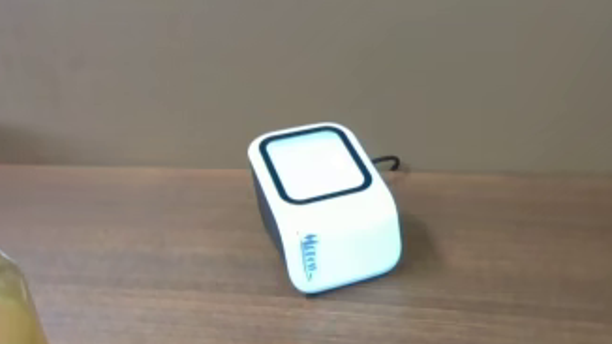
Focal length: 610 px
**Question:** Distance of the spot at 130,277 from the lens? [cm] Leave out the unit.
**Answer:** 50.3

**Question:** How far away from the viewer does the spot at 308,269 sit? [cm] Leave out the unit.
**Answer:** 44.0

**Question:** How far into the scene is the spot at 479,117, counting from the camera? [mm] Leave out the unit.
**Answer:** 587

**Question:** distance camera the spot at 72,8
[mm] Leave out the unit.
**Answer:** 668

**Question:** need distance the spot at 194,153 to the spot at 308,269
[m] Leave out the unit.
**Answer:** 0.305

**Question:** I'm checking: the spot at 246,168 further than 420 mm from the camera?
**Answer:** Yep

